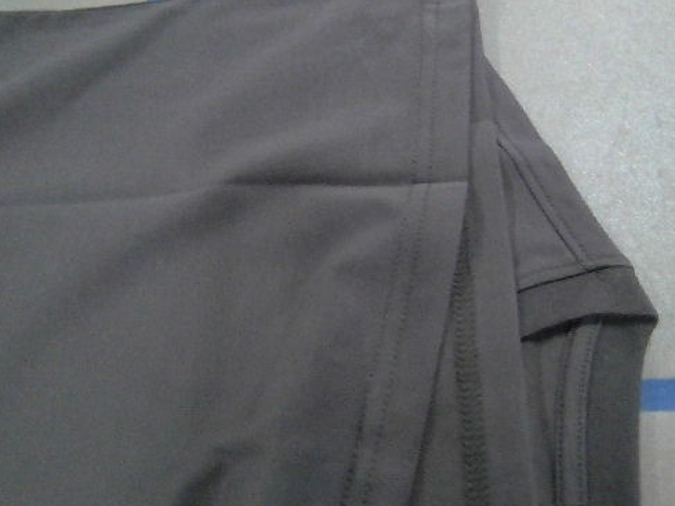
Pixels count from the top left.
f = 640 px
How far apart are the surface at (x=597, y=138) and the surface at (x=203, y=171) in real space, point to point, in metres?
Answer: around 0.154 metres
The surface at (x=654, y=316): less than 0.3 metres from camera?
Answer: yes
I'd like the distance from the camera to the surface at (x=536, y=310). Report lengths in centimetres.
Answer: around 20.6 centimetres
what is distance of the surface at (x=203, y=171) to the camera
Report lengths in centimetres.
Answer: around 26.6 centimetres
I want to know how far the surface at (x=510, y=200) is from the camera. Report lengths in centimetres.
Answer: around 22.8 centimetres
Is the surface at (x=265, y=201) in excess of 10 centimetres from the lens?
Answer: yes
